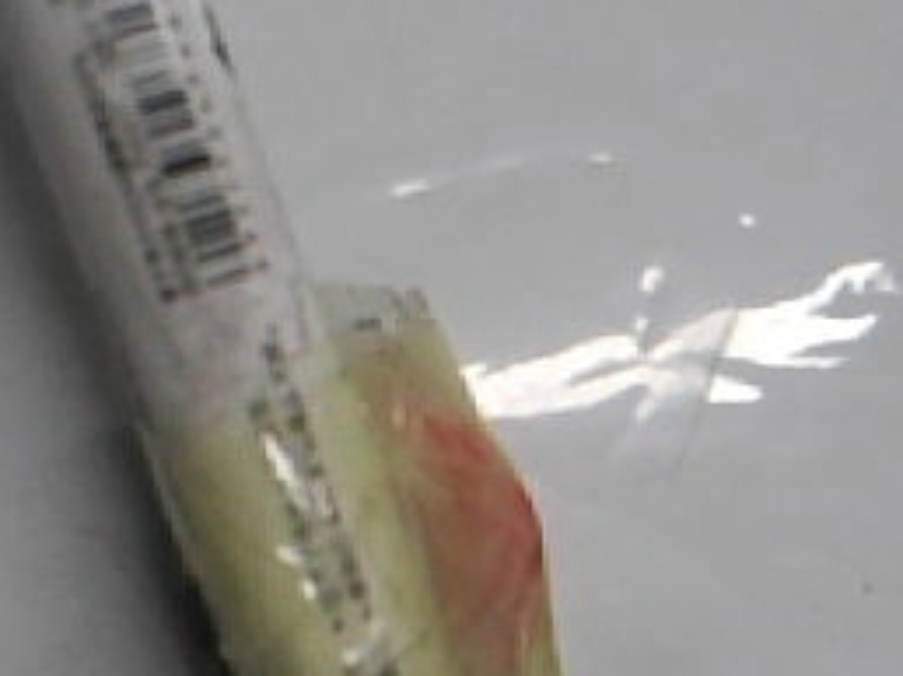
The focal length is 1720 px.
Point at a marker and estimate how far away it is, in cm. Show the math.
Position in the image: (271, 467)
Endpoints: (192, 568), (393, 487)
Size in the image = sqrt((393 - 192)^2 + (568 - 487)^2) = 217 px
Actual size: about 1.7 cm
Distance = focal length * actual size / size in the image = 1720 * 1.7 / 217 = 13.5 cm
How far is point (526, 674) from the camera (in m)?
0.150
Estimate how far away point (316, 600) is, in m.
0.132
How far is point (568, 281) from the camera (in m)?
0.158
